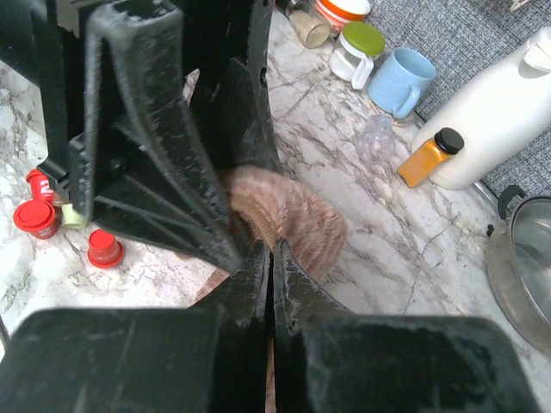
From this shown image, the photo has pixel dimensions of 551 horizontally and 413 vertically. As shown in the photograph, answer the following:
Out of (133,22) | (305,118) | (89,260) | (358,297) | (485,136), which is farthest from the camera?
(305,118)

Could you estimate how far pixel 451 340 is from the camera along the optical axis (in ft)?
0.104

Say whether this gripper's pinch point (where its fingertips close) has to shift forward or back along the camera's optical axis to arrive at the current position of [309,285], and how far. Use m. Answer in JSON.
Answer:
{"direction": "back", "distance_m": 0.056}

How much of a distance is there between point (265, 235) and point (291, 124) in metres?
0.460

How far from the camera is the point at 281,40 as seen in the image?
2.212 feet

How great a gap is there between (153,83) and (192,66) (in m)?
0.055

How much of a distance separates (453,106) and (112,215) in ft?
1.800

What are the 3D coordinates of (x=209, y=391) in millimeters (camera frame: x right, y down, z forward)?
(-7, 18, 33)

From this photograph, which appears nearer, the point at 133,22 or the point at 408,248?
the point at 133,22

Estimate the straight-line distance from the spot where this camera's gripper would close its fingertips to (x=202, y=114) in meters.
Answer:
0.069

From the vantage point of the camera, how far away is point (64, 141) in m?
0.121

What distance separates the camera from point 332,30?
0.692 meters

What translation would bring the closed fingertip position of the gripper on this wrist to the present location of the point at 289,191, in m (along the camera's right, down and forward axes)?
(0.012, -0.026, 0.017)

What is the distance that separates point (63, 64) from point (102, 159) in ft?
0.110

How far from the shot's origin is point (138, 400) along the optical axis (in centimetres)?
2.9

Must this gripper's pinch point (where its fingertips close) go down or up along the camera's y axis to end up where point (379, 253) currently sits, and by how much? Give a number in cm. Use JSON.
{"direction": "down", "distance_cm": 4.8}

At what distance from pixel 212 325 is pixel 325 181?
507 millimetres

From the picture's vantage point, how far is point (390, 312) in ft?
1.495

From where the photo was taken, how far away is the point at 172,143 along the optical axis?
11.0cm

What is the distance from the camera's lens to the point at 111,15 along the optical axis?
0.079 meters

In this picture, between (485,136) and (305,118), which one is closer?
(485,136)

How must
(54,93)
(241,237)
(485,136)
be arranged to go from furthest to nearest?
(485,136) > (241,237) > (54,93)

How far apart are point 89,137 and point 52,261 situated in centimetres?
33.1

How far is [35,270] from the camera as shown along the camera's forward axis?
0.359 metres

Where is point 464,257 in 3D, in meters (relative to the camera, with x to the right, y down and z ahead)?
(0.301, 0.079, 0.539)

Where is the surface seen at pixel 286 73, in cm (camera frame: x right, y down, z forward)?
(1.7, -25.2, 62.9)

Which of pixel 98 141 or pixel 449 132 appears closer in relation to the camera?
pixel 98 141
